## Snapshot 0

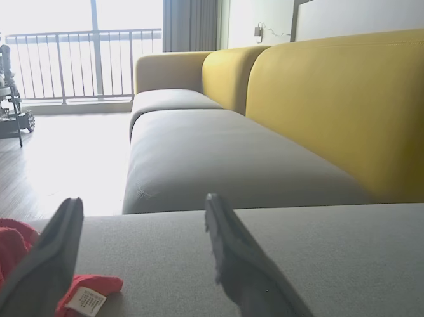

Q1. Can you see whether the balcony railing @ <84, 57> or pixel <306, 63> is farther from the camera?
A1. The balcony railing @ <84, 57>.

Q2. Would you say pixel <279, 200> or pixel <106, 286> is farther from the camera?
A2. Pixel <279, 200>.

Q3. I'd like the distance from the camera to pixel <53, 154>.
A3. 2095 millimetres.

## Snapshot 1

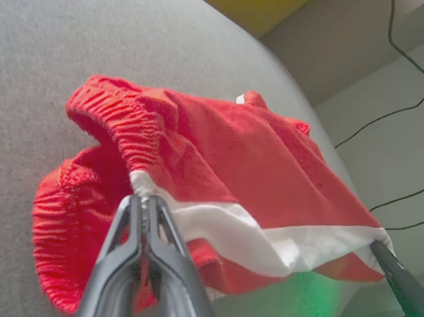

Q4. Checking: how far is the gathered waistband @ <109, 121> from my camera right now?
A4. 114 millimetres.

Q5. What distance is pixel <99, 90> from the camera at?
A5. 125 millimetres.

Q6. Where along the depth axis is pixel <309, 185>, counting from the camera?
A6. 236 millimetres.

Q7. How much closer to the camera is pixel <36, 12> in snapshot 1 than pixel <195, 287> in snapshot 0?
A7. 171 millimetres.

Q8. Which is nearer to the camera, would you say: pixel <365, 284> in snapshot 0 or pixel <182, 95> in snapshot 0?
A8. Pixel <365, 284> in snapshot 0.

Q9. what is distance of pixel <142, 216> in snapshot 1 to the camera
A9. 92 millimetres.

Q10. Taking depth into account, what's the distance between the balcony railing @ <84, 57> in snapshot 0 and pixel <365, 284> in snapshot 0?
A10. 4120 millimetres.

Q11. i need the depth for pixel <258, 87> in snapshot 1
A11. 429 millimetres.

